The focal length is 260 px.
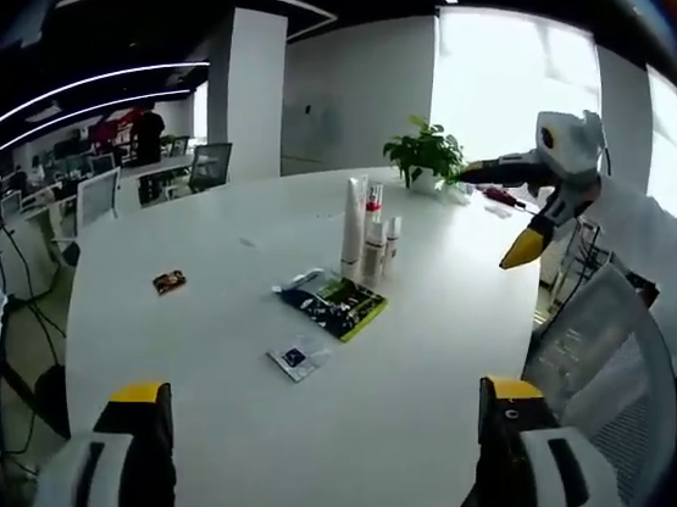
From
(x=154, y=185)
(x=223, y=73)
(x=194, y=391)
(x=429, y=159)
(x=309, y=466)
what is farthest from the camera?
(x=154, y=185)

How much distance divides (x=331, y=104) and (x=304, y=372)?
3.411 m

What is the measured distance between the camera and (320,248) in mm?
569

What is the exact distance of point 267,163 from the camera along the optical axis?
2.939 m

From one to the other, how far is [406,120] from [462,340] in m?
2.694

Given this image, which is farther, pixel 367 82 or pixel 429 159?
pixel 367 82

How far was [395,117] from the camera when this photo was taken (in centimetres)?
252.8

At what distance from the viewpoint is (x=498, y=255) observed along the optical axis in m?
0.625

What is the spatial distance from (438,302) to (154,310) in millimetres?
487

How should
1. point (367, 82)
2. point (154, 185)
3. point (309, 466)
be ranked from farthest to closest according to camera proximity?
1. point (367, 82)
2. point (154, 185)
3. point (309, 466)

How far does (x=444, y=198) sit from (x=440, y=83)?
1906mm

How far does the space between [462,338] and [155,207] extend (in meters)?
1.049

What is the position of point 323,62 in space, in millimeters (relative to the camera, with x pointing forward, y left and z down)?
(2822, 168, -2621)

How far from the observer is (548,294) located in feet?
6.046

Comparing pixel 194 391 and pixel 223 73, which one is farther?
pixel 223 73

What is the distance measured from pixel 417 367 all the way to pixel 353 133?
3.089 metres

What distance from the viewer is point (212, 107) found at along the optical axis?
8.160ft

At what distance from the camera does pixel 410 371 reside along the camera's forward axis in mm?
293

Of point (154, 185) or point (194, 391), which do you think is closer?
point (194, 391)

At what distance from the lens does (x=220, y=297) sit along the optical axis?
15.39 inches

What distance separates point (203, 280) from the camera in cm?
42.6

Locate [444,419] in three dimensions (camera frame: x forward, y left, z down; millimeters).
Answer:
(228, -122, 185)

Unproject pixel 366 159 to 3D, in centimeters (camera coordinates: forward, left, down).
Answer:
(293.8, -34.0, -113.2)
